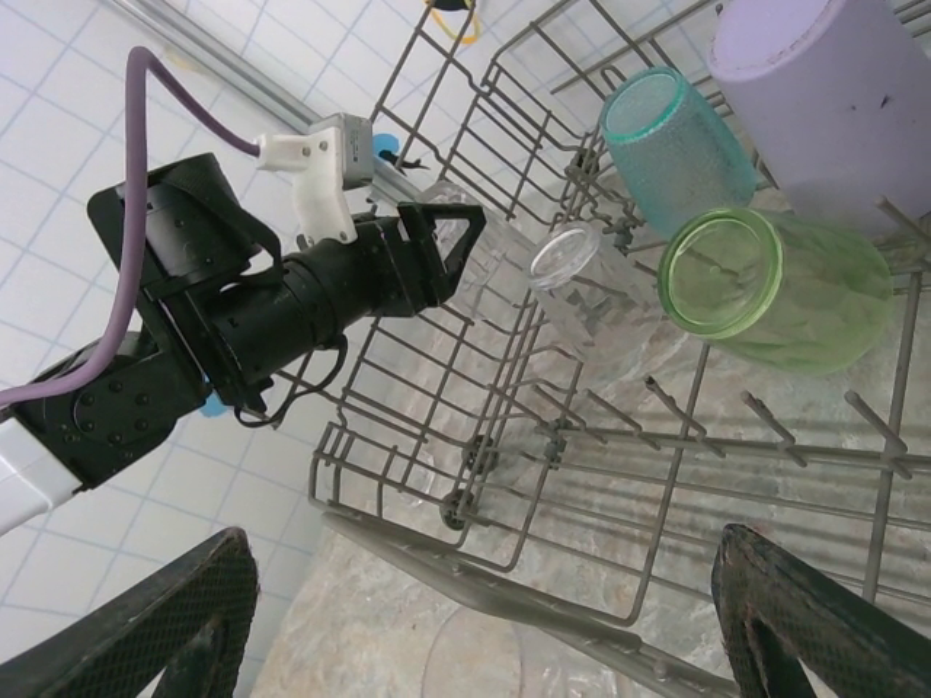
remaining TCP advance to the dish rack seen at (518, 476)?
The dish rack seen at (518, 476): 0.325 m.
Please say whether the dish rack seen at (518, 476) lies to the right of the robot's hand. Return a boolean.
true
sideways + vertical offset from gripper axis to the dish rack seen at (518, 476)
The gripper should go 0.035 m right and 0.241 m down.
